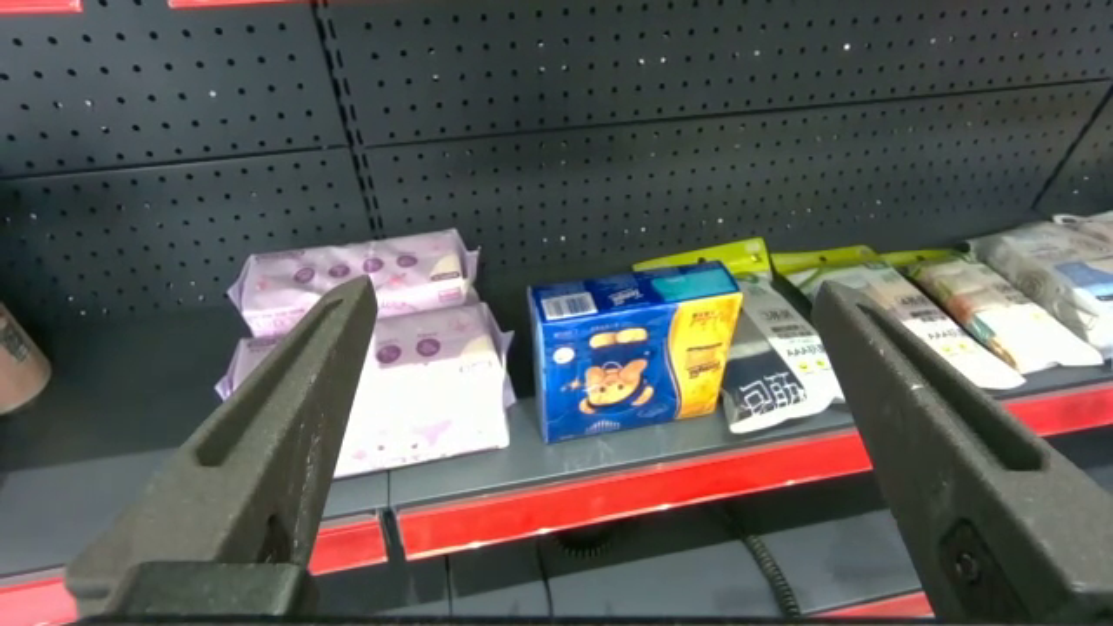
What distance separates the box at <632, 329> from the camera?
Approx. 43.5 centimeters
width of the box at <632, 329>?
Approx. 16.1 centimeters
